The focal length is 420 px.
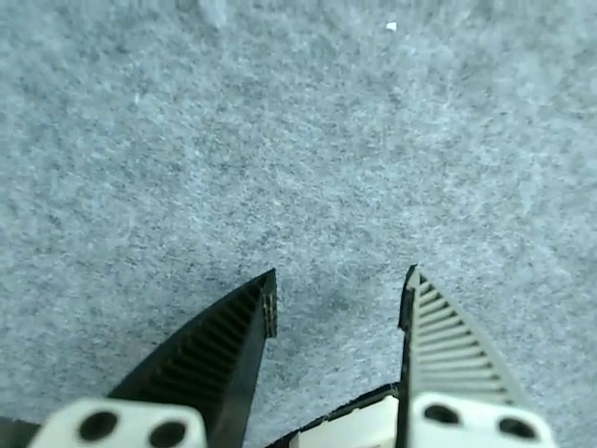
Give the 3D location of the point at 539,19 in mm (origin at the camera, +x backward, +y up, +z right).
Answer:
(-123, 60, 70)

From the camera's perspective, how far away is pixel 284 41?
0.410ft

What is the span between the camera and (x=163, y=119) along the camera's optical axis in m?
0.14

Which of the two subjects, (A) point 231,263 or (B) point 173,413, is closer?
(B) point 173,413

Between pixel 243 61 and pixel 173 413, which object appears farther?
pixel 243 61

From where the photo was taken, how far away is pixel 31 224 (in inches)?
6.20

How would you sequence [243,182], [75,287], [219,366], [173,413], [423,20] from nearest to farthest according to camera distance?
1. [173,413]
2. [219,366]
3. [423,20]
4. [243,182]
5. [75,287]

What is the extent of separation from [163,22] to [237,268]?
9.1 cm

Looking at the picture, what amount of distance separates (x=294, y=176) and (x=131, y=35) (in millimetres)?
66

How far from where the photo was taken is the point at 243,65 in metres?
0.13

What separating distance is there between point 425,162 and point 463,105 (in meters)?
0.02

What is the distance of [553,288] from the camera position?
0.18 meters

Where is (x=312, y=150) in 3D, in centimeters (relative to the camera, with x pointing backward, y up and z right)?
(-14.4, 2.5, 0.4)

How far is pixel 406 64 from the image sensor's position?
0.423 ft

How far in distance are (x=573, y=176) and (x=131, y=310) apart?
18.1cm

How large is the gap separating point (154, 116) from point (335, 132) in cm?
5.9

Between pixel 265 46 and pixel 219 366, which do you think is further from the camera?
pixel 265 46

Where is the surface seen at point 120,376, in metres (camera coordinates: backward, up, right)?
(-0.202, -0.073, -0.085)

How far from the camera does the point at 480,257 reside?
0.17 meters

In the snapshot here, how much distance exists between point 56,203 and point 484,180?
0.15 meters

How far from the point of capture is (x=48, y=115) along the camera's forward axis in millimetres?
136

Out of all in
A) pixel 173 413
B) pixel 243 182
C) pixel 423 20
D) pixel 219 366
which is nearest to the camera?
pixel 173 413

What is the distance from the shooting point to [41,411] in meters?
0.21
